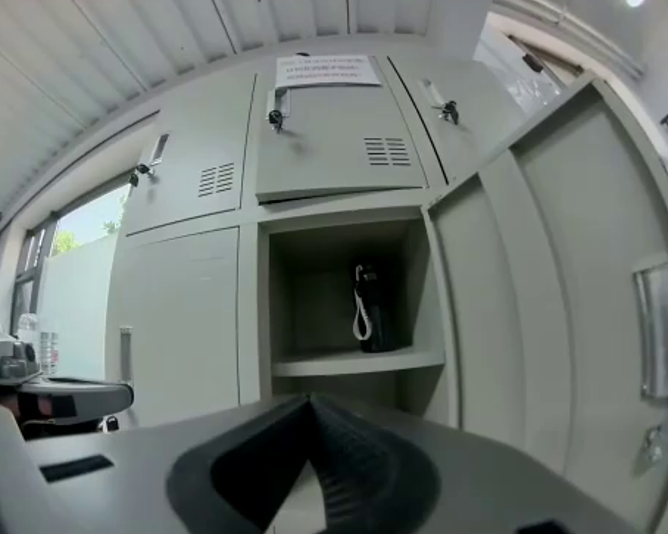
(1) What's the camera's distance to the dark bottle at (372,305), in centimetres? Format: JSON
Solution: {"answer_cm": 41}
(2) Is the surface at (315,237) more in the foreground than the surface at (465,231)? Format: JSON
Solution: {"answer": false}
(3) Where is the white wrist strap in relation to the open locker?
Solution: The white strap is inside the open locker compartment.
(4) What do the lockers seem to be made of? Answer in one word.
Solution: Metal
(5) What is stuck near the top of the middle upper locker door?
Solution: A white paper sign with printed text
